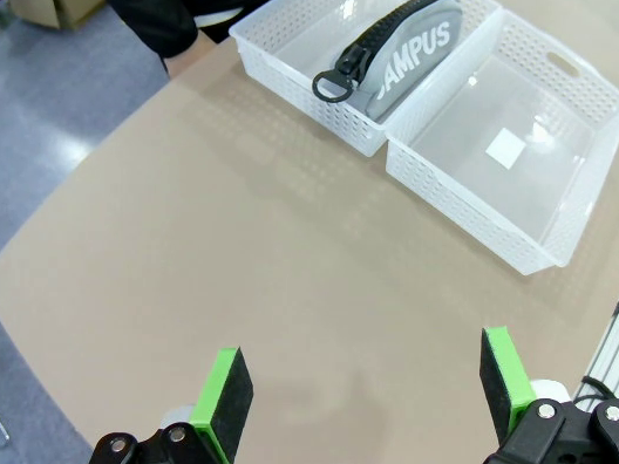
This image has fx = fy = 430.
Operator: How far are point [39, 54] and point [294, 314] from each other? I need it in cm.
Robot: around 215.8 centimetres
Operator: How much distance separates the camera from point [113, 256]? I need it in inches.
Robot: around 16.6 inches
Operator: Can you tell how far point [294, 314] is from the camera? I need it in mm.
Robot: around 402 millimetres
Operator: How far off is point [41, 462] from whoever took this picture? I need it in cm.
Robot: around 109.4 centimetres
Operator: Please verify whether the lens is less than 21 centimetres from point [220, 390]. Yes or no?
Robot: yes
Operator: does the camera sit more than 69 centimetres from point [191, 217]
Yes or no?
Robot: no
